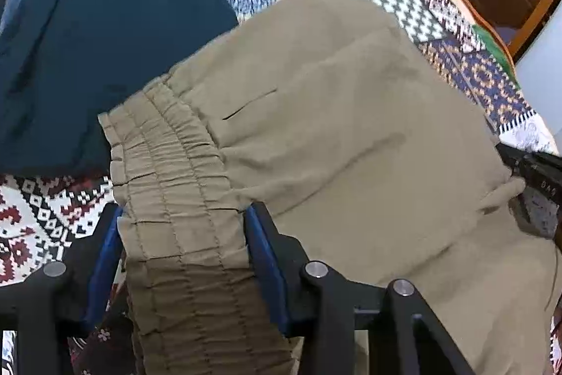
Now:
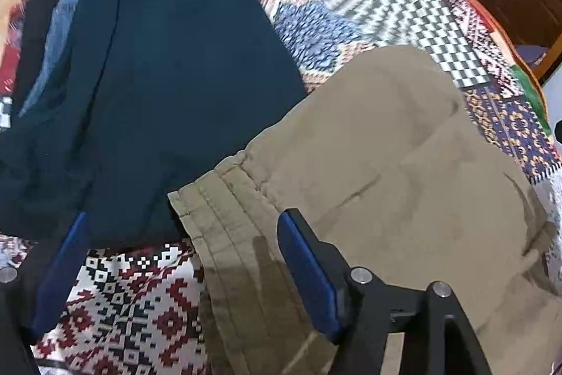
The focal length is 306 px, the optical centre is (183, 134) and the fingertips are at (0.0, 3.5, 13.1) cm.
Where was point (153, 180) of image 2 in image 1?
[89, 110]
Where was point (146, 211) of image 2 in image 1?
[81, 140]
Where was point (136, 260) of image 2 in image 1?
[76, 195]
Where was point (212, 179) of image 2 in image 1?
[137, 97]
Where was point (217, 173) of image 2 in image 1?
[142, 92]
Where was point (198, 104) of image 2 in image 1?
[134, 45]
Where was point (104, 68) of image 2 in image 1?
[50, 18]
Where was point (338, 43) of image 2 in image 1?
out of view
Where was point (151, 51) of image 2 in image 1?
[94, 4]
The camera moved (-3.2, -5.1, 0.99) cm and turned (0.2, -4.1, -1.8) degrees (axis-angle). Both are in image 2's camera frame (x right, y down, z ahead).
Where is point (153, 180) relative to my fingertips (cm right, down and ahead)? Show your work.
Same point in image 1: (89, 110)
Lens distortion: small
Without the rotation = (89, 110) rotated by (-0.2, 4.1, 1.8) degrees = (113, 109)
Parallax in y = 109 - 180 = -71 px
Pixels from centre = 109 - 134 = -25 px
Depth = (focal length × move down - pixels from centre × move ahead) / parallax = (306 × (-5.1) - (-25) × 0.99) / (-71) = (-1560.6 - (-24.75)) / (-71) = -1535.85 / (-71) = 21.6 cm
Right of the camera = (x - centre x) × depth / focal length = (153 - 183) × 21.6 / 306 = -2.1 cm
Down from the camera = (y - centre y) × depth / focal length = (180 - 134) × 21.6 / 306 = 3.2 cm
Offset = (right, down, depth) - fingertips = (-2.1, 3.2, 21.6) - (0.0, 3.5, 13.1) = (-2.1, -0.3, 8.5) cm
Between the fingers? no
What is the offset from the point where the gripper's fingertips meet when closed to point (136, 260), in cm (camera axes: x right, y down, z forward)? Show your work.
Same point in image 1: (76, 195)
Lens distortion: too large to triangulate
Estimated depth ≈ 22.2 cm
Right of the camera ≈ -3.7 cm
Down from the camera ≈ 9.8 cm
Offset = (right, down, depth) - fingertips = (-3.7, 9.8, 22.2) - (0.0, 3.5, 13.1) = (-3.7, 6.3, 9.1) cm
Between the fingers? no
